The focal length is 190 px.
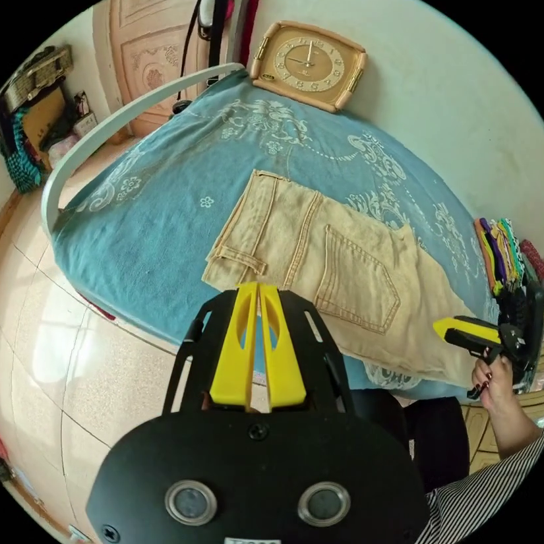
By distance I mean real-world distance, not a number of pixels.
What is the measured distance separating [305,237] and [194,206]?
0.705 ft

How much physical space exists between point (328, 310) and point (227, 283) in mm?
164

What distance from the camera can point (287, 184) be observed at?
35.0 centimetres

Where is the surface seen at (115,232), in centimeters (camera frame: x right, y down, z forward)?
(-29.1, -8.3, 26.8)

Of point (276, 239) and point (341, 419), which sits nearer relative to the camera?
point (341, 419)

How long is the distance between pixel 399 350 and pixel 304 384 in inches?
13.71

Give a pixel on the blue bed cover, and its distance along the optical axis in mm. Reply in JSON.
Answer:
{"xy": [157, 233], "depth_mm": 288}

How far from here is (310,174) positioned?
0.434 meters

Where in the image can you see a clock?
(308, 65)

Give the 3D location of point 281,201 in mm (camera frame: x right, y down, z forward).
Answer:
(18, -132, 336)

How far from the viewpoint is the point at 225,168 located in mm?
378

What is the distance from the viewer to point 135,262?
26.3cm

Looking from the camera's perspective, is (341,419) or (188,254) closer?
(341,419)

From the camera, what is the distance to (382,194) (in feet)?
1.623

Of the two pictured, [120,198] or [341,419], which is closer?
[341,419]

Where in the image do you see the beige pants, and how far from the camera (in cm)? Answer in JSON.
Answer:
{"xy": [335, 273], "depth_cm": 31.4}

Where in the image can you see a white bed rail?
[124,121]

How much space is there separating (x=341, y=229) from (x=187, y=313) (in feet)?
1.064

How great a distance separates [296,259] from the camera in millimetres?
302

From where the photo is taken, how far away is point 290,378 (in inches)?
2.55

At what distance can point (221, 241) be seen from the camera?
284 mm
